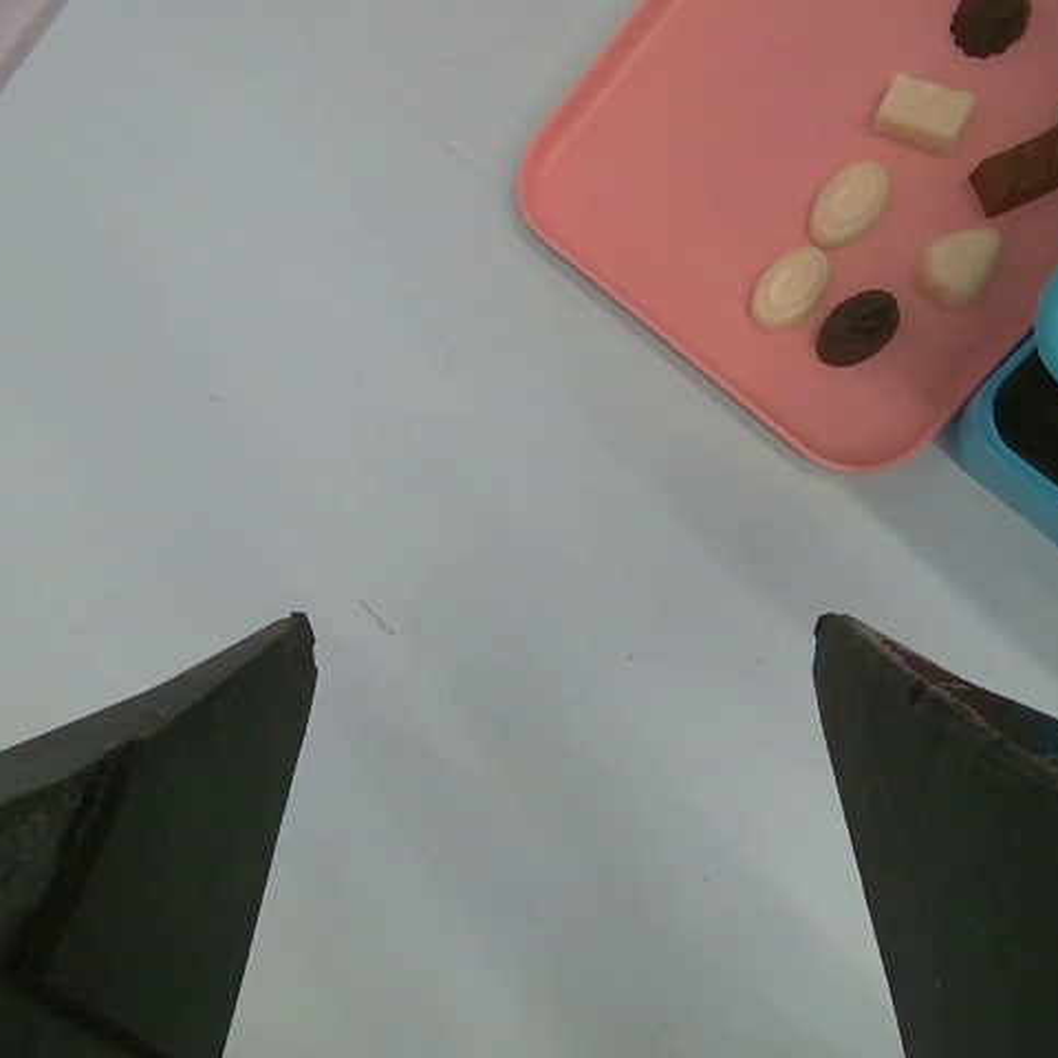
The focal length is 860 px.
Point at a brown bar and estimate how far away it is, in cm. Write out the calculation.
Pixel: (1030, 170)
Opposite edges: (1014, 146), (1037, 196)
Apparent size = sqrt((1037 - 1014)^2 + (196 - 146)^2) = 55 px
Physical size ≈ 2.2 cm
Distance from the camera = focal length * physical size / apparent size = 860 * 2.2 / 55 = 34.4 cm
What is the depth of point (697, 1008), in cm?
36.4
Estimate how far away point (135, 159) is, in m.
0.464
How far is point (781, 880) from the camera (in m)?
0.359
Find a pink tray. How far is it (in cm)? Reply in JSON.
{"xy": [673, 177], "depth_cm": 38.3}
